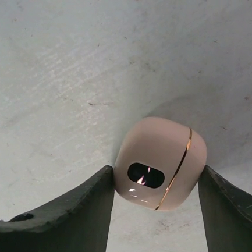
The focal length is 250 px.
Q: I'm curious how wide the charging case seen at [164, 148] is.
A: 0.044 m
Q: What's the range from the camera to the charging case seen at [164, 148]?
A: 0.124 m
